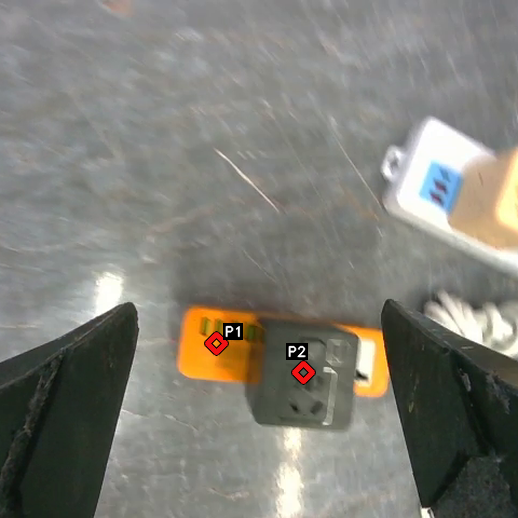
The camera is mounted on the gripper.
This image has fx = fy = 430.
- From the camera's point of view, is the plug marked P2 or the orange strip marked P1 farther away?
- Probably the orange strip.
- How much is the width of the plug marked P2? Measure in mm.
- Just about 55 millimeters.
